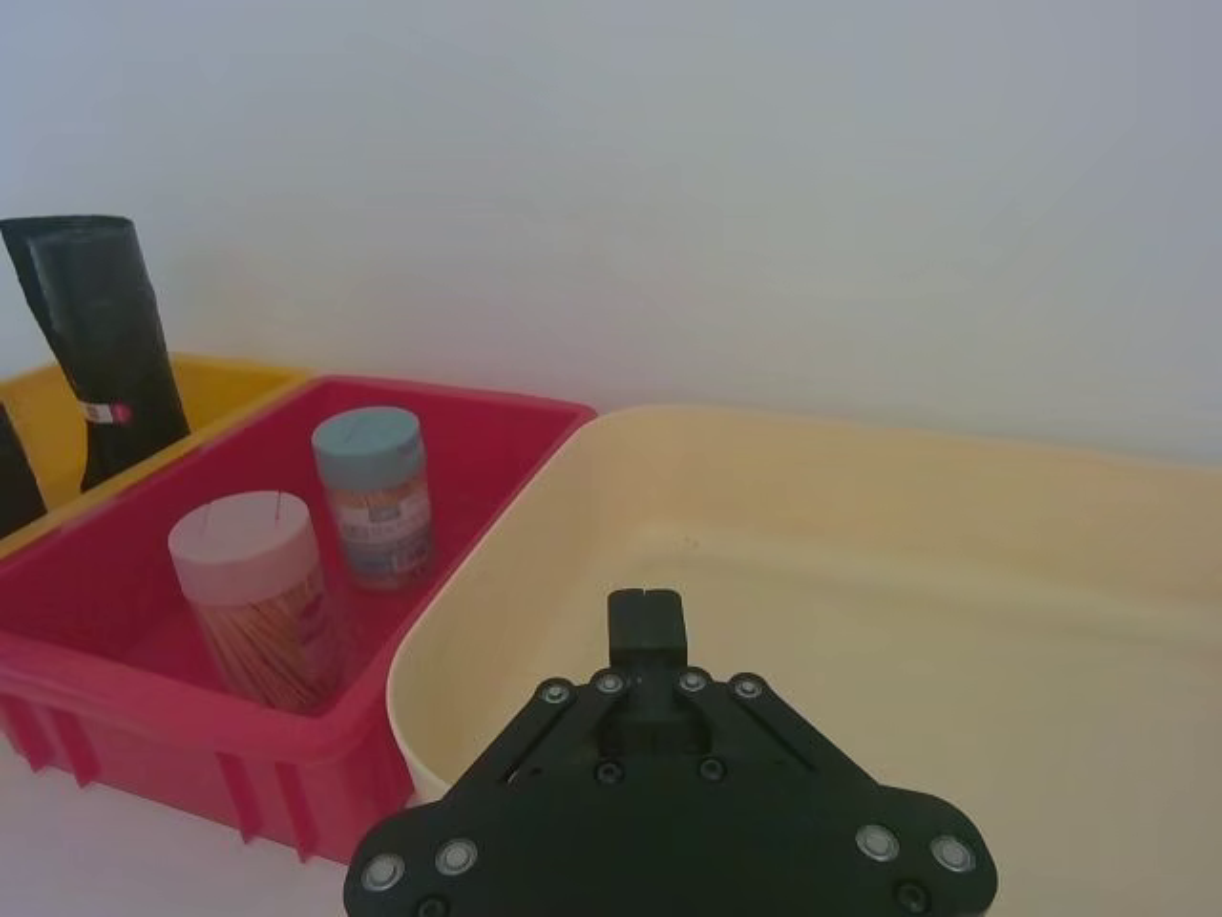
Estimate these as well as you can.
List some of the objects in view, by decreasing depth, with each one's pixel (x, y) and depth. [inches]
yellow plastic bin: [216, 394], 18.2 in
black plastic bag: [84, 281], 14.0 in
beige plastic bin: [1028, 639], 13.5 in
blue lid toothpick container: [369, 461], 13.1 in
black plastic bag: [21, 503], 13.0 in
pink lid toothpick container: [247, 564], 10.3 in
red plastic bin: [107, 677], 9.0 in

